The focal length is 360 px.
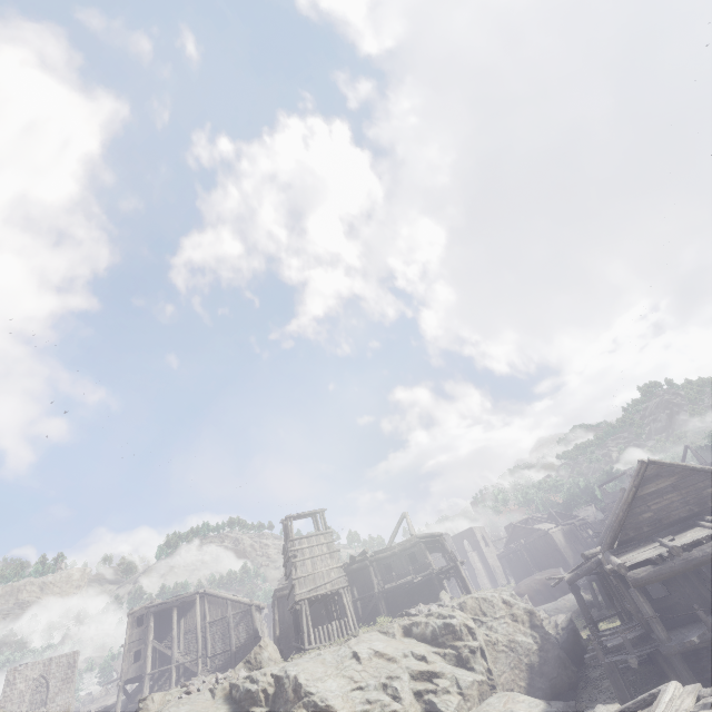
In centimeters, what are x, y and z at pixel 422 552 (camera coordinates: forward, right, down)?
(3212, 597, 1772)

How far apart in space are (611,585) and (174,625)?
38.8 m

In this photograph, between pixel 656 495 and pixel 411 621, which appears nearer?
pixel 656 495

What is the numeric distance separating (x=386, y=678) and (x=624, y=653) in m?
9.76

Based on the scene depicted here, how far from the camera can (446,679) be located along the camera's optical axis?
16.2 meters

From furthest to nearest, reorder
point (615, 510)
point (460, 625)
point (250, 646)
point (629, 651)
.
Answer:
1. point (250, 646)
2. point (615, 510)
3. point (460, 625)
4. point (629, 651)

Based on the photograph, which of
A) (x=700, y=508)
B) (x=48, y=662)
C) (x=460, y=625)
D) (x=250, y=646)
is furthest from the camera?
(x=48, y=662)

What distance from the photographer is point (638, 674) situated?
62.6ft

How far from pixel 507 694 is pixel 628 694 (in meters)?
6.41

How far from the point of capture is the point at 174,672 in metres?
33.3

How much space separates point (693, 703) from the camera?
853 centimetres

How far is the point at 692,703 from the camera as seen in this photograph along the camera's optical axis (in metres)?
8.50

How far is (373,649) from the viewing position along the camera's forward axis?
17016 mm

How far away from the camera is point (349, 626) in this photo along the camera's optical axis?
2323cm

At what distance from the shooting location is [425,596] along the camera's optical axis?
30141 millimetres

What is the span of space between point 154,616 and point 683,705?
43763 millimetres

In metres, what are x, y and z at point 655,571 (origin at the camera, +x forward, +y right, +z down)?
(14.70, 12.38, 8.89)

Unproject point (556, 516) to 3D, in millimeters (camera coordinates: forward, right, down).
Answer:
(66938, 37757, 30226)

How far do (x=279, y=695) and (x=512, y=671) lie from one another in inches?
503

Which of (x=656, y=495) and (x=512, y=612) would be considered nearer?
(x=656, y=495)

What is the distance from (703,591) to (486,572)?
66930mm

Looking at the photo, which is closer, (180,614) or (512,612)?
(512,612)

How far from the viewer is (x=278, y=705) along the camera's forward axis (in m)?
14.4
